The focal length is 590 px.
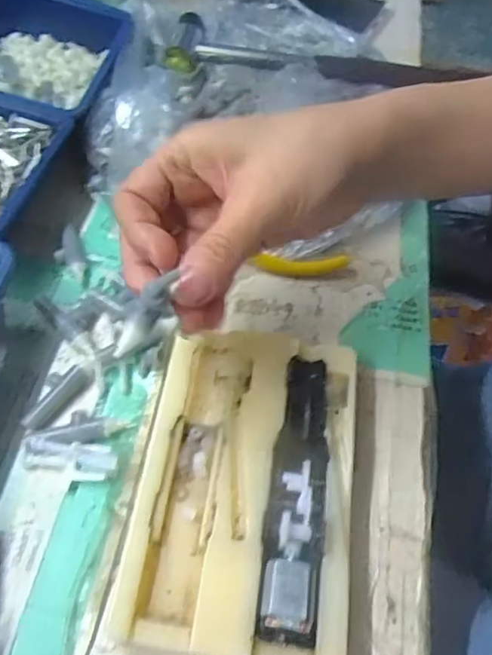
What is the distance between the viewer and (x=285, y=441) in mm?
271

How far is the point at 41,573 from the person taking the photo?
0.256 meters

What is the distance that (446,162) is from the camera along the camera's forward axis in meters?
0.268

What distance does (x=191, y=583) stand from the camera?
0.809 ft

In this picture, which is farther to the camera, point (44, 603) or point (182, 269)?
point (44, 603)

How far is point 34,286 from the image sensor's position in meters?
0.331

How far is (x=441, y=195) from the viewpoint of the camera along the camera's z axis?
28.7 cm

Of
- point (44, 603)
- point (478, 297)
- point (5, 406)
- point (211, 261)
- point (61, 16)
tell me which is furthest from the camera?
point (478, 297)

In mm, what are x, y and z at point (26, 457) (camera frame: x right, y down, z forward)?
(-102, 60, 278)

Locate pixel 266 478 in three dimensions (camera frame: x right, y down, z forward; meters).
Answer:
(0.009, 0.064, 0.261)

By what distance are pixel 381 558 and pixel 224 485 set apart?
75mm

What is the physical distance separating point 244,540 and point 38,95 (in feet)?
1.058

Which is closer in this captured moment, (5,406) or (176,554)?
(176,554)

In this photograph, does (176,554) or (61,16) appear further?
(61,16)

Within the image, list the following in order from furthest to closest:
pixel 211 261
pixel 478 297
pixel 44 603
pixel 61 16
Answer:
pixel 478 297, pixel 61 16, pixel 44 603, pixel 211 261

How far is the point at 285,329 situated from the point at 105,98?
18.7 centimetres

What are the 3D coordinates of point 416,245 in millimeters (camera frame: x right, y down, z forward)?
(103, -50, 359)

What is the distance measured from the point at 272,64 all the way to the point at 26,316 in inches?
9.65

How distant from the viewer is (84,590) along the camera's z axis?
0.251 m

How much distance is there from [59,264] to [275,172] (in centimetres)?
17.0

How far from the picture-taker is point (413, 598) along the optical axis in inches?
10.19

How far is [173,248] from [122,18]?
26.7 centimetres

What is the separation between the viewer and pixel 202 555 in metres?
0.252
